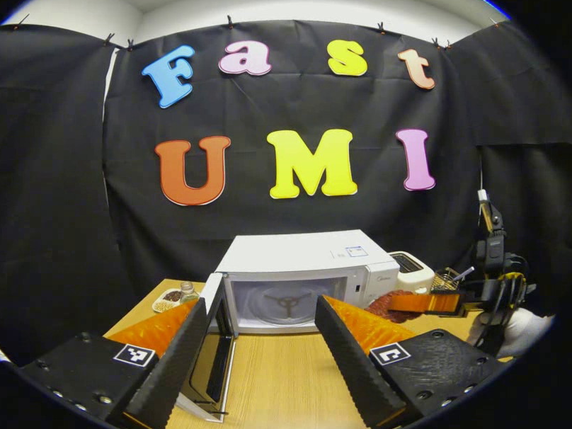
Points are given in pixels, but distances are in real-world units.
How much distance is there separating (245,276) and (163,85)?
3.032 feet

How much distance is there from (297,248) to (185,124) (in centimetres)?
68.8

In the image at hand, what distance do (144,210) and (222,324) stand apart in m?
0.608

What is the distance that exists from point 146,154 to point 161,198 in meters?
0.217

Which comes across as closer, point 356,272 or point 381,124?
point 356,272

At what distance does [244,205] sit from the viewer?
2.710ft

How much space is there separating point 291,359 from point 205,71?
3.793 ft

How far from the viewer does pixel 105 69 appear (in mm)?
557

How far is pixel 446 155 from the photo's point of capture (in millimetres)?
809

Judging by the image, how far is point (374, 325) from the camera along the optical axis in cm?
10.4

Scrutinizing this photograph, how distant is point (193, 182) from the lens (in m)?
0.793

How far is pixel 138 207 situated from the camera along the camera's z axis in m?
0.761

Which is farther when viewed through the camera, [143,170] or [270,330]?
[143,170]

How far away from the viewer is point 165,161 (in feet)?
2.511

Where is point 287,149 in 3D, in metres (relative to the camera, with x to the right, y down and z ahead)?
(0.010, -0.279, 0.820)

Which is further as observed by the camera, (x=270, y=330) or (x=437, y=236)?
(x=437, y=236)

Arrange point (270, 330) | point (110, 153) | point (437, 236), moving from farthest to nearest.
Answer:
point (437, 236), point (110, 153), point (270, 330)

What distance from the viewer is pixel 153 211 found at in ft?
2.552

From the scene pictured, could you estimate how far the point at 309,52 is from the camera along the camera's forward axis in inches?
29.24

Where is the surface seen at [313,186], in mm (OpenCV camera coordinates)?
(107, -119, 843)

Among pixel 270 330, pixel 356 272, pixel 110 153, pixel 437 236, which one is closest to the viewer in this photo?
pixel 356 272

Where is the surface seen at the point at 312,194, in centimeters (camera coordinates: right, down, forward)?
(10.1, -8.6, 84.8)

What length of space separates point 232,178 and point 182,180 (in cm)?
19.4
